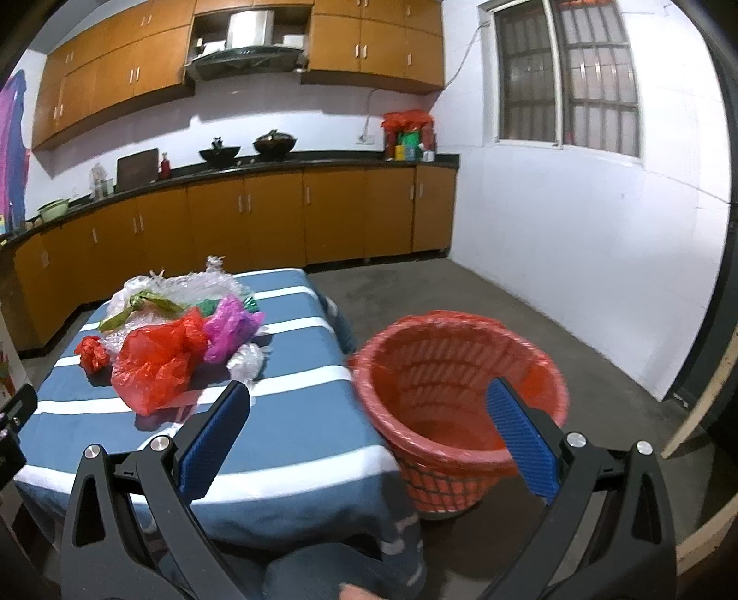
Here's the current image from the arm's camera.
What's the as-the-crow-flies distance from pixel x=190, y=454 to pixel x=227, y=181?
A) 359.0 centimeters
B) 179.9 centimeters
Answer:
B)
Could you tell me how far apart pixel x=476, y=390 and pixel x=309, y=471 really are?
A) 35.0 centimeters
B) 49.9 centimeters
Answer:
A)
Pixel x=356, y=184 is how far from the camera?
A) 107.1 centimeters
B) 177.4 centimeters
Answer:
B)
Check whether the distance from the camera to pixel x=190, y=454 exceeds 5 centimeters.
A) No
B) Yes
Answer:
B)
